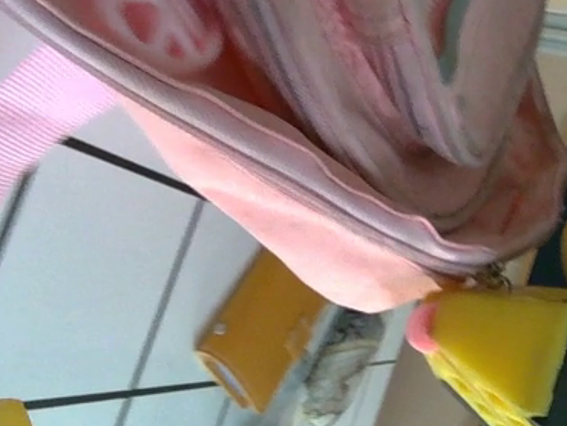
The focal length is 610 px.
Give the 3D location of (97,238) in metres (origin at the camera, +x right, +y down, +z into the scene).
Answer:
(-0.073, 0.010, 0.244)

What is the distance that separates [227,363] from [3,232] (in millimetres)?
160

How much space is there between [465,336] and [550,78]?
2.363 ft

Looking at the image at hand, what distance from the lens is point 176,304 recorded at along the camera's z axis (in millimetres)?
304

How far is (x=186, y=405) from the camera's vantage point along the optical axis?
34.0 cm

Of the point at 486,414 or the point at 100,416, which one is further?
the point at 100,416

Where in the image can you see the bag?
(339,63)

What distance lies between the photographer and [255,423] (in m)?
0.401

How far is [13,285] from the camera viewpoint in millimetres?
216

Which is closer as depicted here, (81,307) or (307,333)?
(81,307)

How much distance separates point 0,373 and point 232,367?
0.138m

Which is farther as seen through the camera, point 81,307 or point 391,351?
point 391,351

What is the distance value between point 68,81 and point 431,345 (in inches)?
5.71

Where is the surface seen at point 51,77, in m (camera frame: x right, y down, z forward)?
(-0.075, -0.044, 0.200)

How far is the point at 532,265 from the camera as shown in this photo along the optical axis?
29.65 inches

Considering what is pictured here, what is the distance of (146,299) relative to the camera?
0.282 metres

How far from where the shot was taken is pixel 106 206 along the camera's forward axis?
24.3cm

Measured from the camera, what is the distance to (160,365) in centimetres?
30.7
